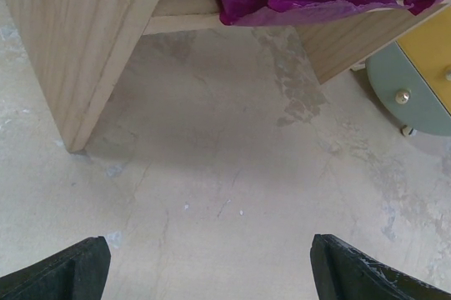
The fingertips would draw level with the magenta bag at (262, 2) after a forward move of 3.9 inches.
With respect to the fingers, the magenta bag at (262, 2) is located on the right.
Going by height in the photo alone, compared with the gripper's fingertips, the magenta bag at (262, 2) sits higher.
